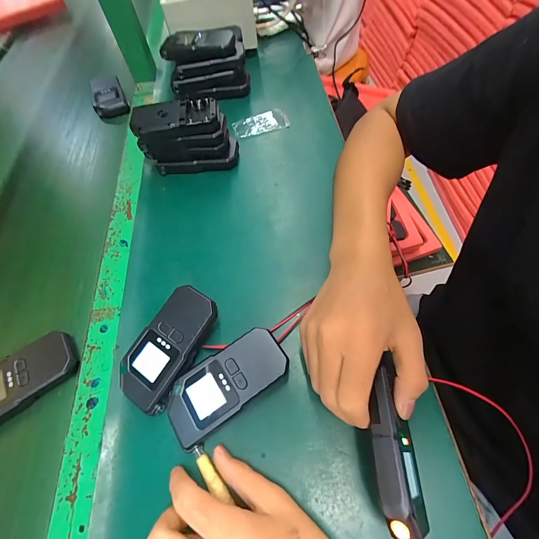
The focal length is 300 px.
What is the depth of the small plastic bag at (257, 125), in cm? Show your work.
Edge pixels: (234, 131), (286, 117)
Real size: about 8.8 cm
Apparent size = sqrt((286 - 234)^2 + (131 - 117)^2) = 54 px
Distance from the camera = focal length * real size / apparent size = 300 * 8.8 / 54 = 48.9 cm
